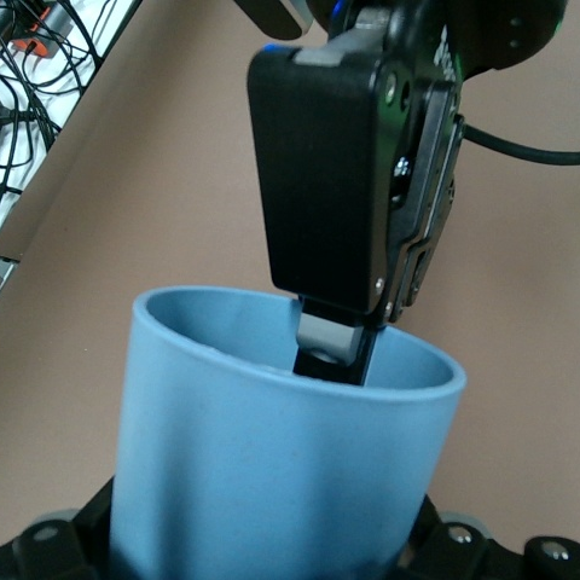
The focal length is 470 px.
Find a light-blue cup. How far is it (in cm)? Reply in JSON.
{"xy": [260, 470], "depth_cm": 8.1}
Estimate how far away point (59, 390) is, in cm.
51.4
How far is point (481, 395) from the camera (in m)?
0.562
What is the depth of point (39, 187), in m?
0.609
